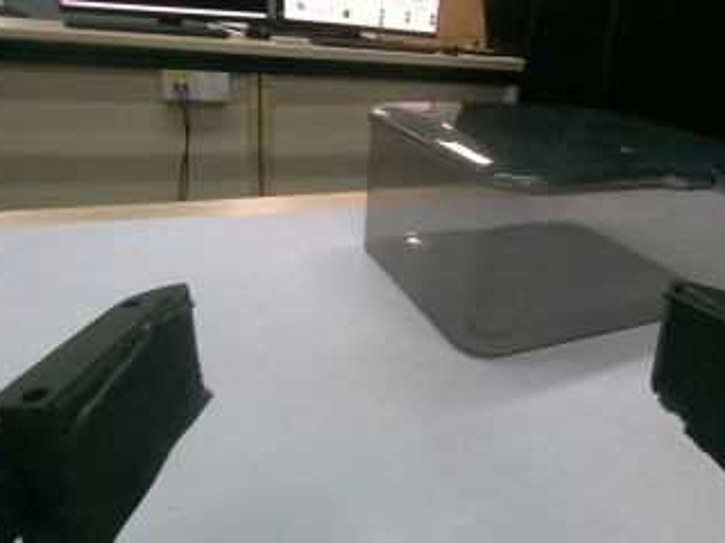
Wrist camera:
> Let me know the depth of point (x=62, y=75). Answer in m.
1.210 m
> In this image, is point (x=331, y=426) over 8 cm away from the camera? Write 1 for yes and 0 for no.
1
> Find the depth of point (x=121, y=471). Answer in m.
0.068 m
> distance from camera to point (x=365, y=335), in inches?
10.5 in
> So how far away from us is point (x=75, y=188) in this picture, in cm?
133.8 cm
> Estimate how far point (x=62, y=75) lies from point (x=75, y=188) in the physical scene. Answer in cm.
29.0 cm
